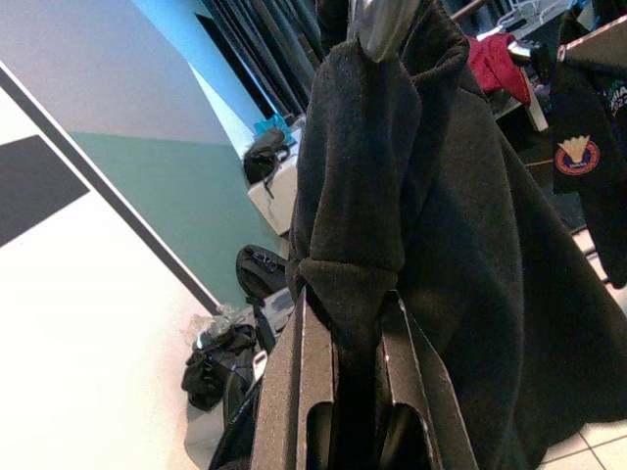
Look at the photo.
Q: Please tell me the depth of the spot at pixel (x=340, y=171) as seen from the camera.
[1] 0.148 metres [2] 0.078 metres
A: 2
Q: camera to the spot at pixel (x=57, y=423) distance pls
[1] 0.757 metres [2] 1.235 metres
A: 1
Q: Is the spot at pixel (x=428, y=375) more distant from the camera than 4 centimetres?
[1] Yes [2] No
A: 1
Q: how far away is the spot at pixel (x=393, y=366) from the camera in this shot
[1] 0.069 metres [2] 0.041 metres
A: 1
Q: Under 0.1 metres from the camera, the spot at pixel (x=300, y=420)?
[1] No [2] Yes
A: 2
